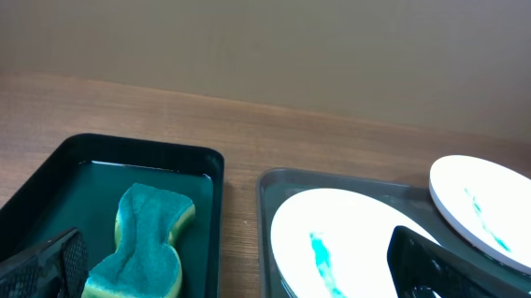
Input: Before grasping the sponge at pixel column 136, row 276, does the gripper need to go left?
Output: Yes.
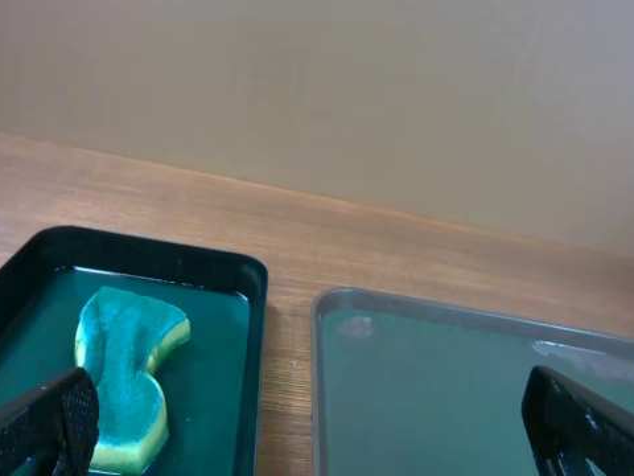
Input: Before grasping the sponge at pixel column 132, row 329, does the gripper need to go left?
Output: Yes.
